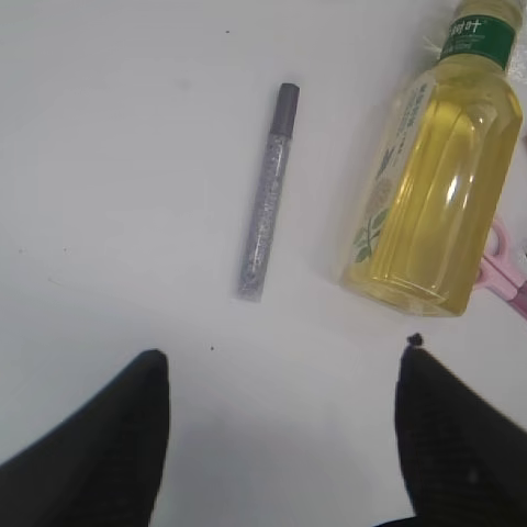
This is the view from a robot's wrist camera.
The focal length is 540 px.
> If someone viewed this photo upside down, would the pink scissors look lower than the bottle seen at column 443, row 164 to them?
No
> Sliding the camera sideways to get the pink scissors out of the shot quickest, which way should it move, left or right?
Left
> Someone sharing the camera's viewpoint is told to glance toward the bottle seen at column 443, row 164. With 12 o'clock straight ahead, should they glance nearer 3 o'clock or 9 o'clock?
3 o'clock
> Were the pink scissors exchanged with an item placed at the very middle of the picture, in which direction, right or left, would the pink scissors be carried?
Left
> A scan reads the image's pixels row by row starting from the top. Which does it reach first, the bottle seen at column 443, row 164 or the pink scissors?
The bottle
